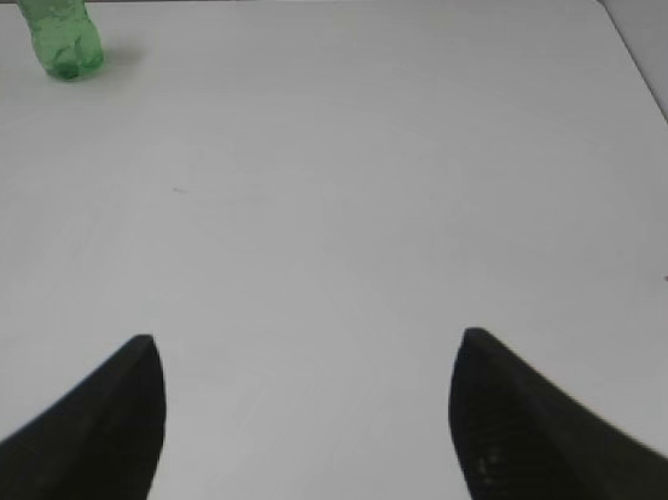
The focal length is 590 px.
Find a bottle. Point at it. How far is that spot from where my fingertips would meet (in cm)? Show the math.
Where the fingertips would meet: at (311, 382), depth ≈ 12.1 cm
Bottle: at (65, 38), depth ≈ 52.8 cm
Ahead = object depth - fingertip depth = 52.8 - 12.1 = 40.7 cm
Right of the fingertips ≈ -22.1 cm
Down from the fingertips ≈ -22.0 cm
Total distance = √(ahead² + right² + down²) = √(40.7² + (-22.1)² + (-22.0)²) = 51.3 cm
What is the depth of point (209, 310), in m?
0.401
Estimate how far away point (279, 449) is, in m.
0.343
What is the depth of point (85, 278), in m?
0.421
